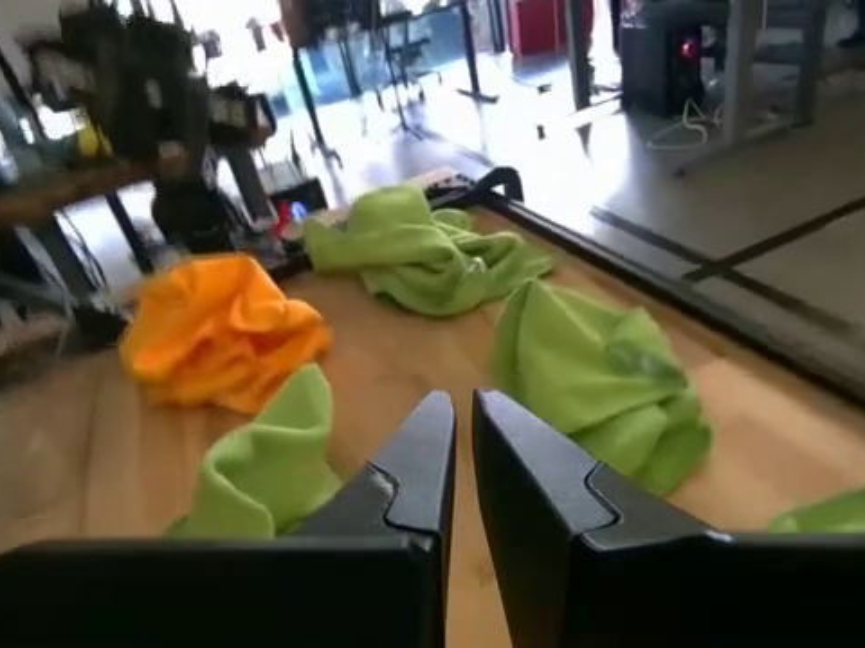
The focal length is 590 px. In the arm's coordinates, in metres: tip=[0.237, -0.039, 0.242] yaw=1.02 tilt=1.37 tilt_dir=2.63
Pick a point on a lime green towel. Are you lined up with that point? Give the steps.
Lime green towel: pixel (267, 479)
Going straight down, the gripper lands: below the picture
Offset right in the picture ≈ -0.142 m
Offset up in the picture ≈ 0.168 m
Picture right, in the arm's axes = (cos(yaw), sin(yaw)) = (cos(1.02), sin(1.02)) = (0.523, 0.852)
Picture up, in the arm's axes = (-sin(yaw), cos(yaw)) = (-0.852, 0.523)
Move = offset right × picture right + offset up × picture up = -0.142 × (0.523, 0.852) + 0.168 × (-0.852, 0.523) = (-0.217, -0.033) m
New position = tip + move = (0.237, -0.039) + (-0.217, -0.033) = (0.020, -0.072) m
Distance to move = √((-0.217)² + (-0.033)²) = 0.219 m
Lined up (within 0.02 m)? 0.219 ≥ 0.02, so no
